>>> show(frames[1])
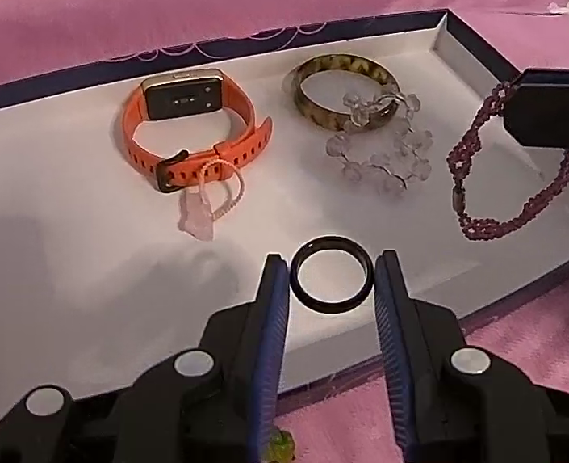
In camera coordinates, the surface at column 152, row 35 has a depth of 0.313 m.
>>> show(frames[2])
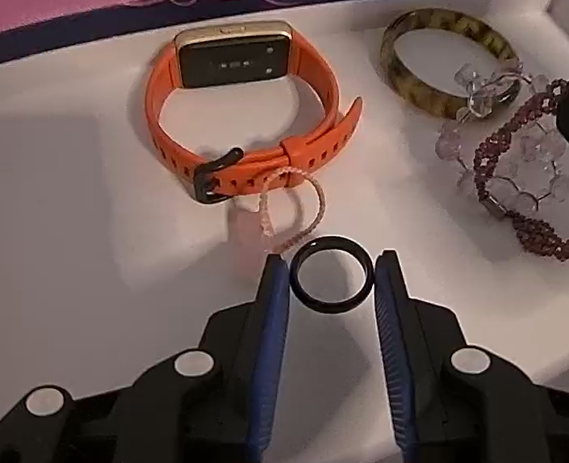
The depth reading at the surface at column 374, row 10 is 0.196 m.
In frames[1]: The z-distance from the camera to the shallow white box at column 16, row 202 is 0.220 m.
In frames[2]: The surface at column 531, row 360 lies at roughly 0.138 m from the camera.
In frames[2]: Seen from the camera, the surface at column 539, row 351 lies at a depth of 0.139 m.
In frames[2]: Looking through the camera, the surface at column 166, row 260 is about 0.151 m away.
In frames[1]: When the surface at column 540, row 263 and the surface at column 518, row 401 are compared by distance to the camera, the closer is the surface at column 518, row 401.
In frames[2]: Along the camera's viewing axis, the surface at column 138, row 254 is 0.151 m out.
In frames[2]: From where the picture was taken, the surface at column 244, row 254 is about 0.153 m away.
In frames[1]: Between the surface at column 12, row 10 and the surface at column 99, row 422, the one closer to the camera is the surface at column 99, row 422.
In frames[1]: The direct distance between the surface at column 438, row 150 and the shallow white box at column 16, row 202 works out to 0.220 m.
